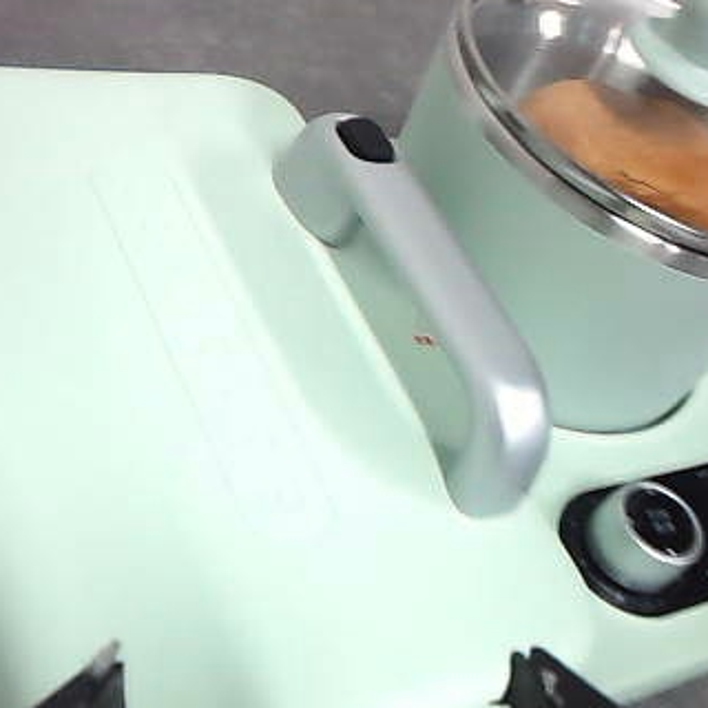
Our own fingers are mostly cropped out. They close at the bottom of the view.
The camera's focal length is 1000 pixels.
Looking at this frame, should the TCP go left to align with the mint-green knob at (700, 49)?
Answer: Nope
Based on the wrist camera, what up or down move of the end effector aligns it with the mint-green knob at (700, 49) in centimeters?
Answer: Up 7.6 cm
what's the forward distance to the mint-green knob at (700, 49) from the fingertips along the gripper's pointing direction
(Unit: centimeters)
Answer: Approximately 24.5 cm
